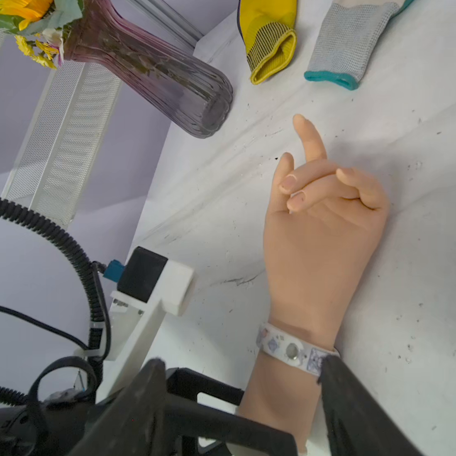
**Question:** What move in the plane at right angles to the fingers makes the tool tip face the yellow glove at pixel [268, 5] head-on?
1) 3.5 cm to the left, then 15.5 cm up
2) 3.5 cm to the left, then 15.5 cm down
3) 3.5 cm to the right, then 15.5 cm down
4) 3.5 cm to the right, then 15.5 cm up
**Answer:** 4

**Question:** Quick sanity check: is the white patterned watch strap closer than 6 cm to the end effector tips?
1) Yes
2) No
**Answer:** 2

**Question:** Report the depth value at the yellow glove at pixel [268, 5].
1) 19.8 cm
2) 38.6 cm
**Answer:** 2

